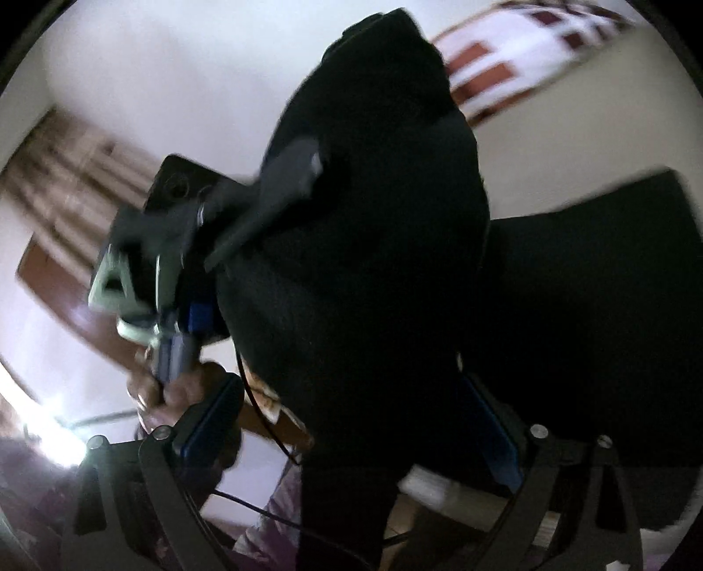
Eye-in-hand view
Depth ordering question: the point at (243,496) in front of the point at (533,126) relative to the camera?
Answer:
no
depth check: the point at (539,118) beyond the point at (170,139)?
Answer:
no
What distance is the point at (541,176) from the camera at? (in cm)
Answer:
20.3 centimetres
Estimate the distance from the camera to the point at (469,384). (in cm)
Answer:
9.6 centimetres
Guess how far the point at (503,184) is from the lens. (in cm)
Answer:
25.3 centimetres
